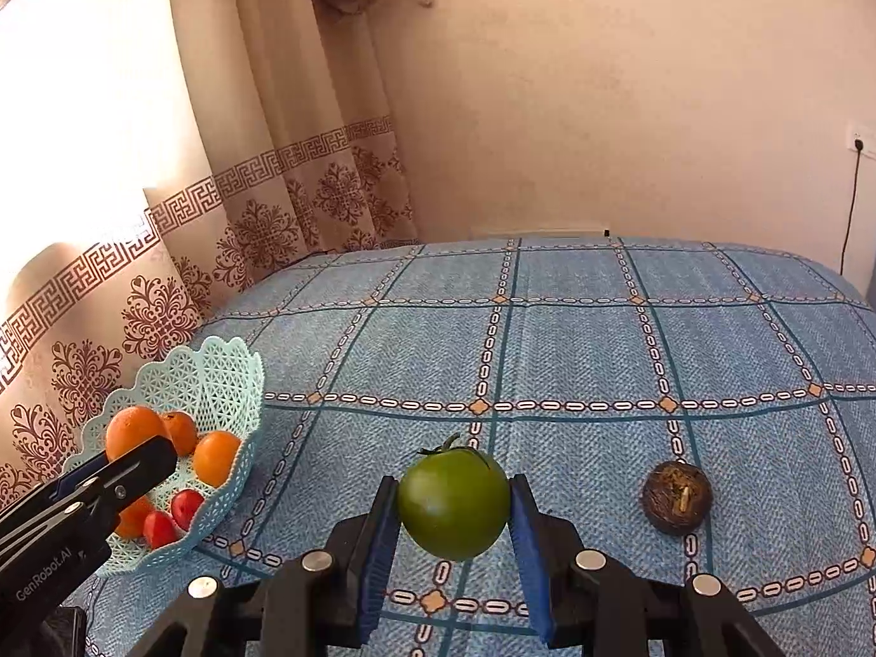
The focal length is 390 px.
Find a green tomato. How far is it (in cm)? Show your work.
Position in the image: (451, 496)
Edges: (408, 470), (501, 532)
Apparent size = sqrt((501 - 408)**2 + (532 - 470)**2) = 112 px
Physical size ~ 3.3 cm
Distance from the camera = focal length * physical size / apparent size = 390 * 3.3 / 112 = 11.5 cm
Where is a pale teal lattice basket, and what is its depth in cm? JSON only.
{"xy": [215, 384], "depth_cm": 29.0}
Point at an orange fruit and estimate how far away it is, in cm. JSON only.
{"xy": [215, 450], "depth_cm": 21.7}
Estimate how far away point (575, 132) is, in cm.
86.3
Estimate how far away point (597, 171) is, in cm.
92.3
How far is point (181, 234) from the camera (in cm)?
43.8
